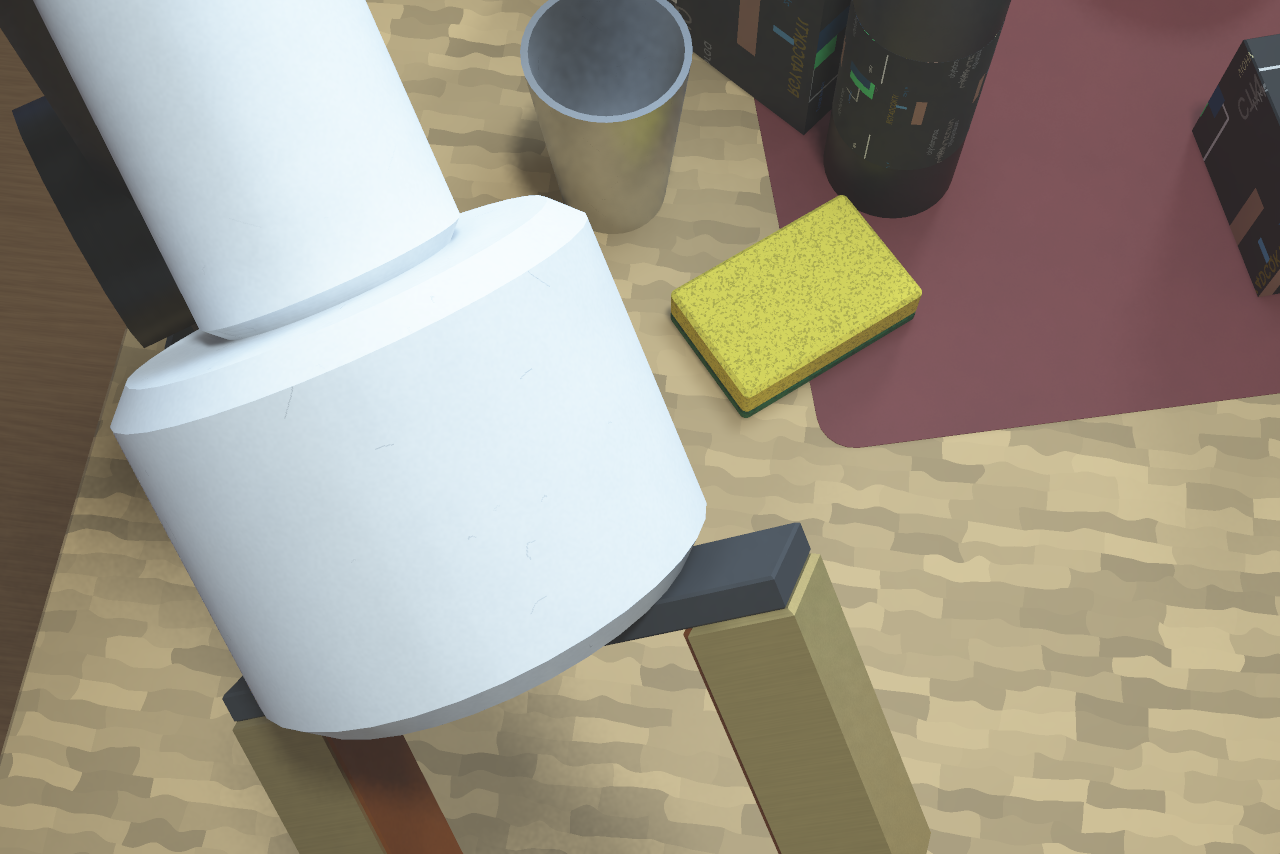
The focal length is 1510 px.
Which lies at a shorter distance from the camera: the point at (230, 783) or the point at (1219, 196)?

the point at (230, 783)

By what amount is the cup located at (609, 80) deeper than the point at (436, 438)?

about 447 millimetres

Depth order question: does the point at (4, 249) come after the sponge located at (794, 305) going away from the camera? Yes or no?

yes

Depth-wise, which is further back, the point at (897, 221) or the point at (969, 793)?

the point at (897, 221)

